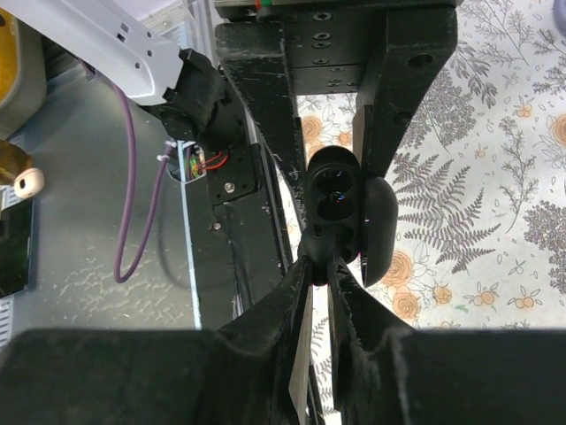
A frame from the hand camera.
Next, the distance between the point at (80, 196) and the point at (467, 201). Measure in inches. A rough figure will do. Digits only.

23

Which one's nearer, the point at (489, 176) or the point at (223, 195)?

point at (489, 176)

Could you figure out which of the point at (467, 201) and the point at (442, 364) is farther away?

point at (467, 201)

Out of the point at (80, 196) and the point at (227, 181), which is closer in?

point at (227, 181)

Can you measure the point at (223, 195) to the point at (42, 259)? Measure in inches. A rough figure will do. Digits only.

14

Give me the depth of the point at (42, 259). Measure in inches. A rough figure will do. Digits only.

26

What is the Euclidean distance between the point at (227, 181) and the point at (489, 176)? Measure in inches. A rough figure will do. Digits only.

13

